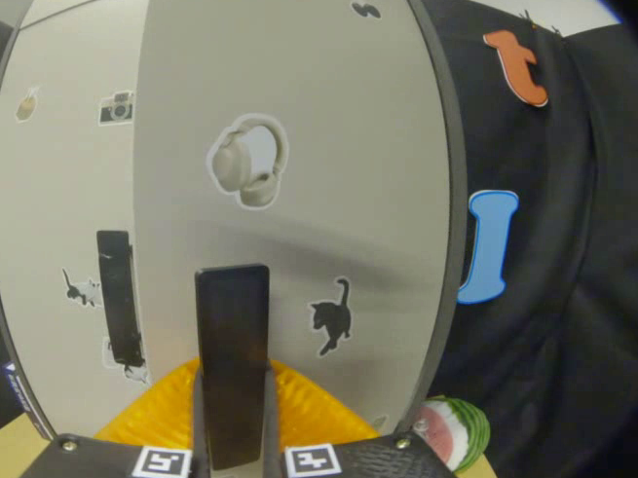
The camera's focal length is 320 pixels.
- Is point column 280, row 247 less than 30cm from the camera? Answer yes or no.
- Yes
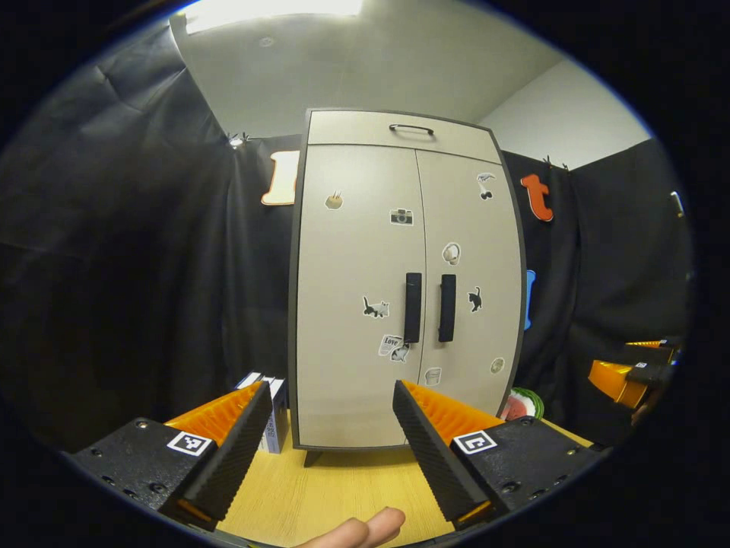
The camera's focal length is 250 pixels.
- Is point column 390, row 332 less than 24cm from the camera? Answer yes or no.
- No
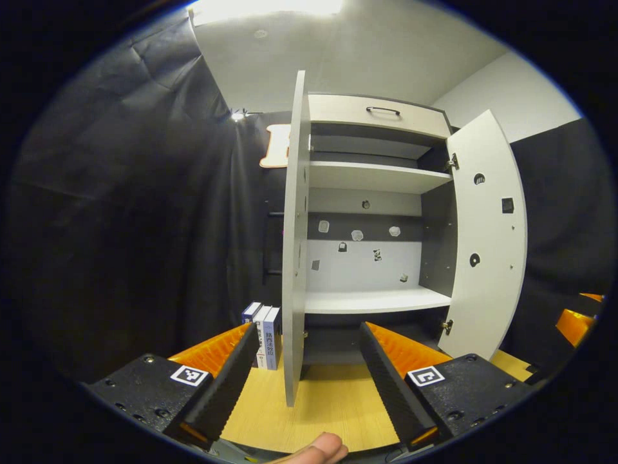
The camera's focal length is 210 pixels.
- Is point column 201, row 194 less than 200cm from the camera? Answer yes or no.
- Yes
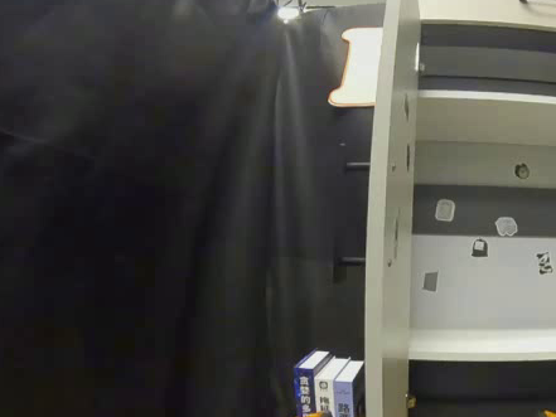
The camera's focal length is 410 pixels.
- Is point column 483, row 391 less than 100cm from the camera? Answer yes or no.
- Yes
